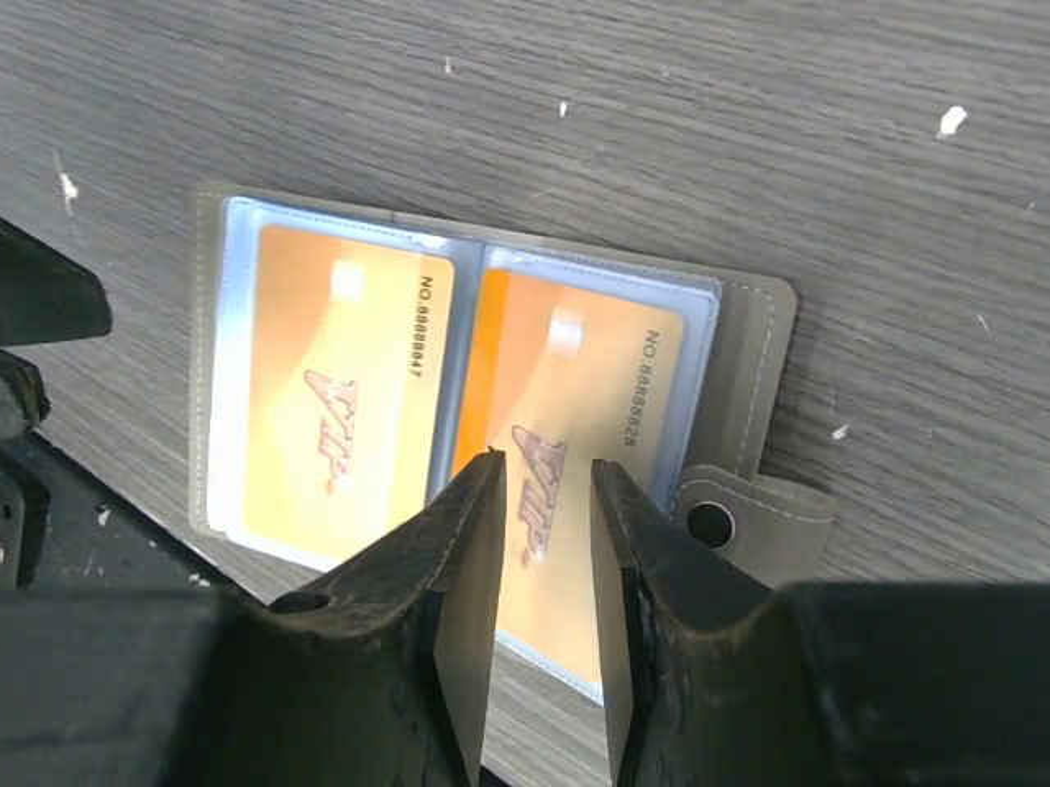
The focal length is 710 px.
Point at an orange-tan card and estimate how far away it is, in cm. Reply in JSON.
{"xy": [573, 356], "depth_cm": 15.6}
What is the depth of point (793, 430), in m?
0.149
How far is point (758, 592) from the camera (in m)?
0.080
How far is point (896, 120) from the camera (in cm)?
13.4
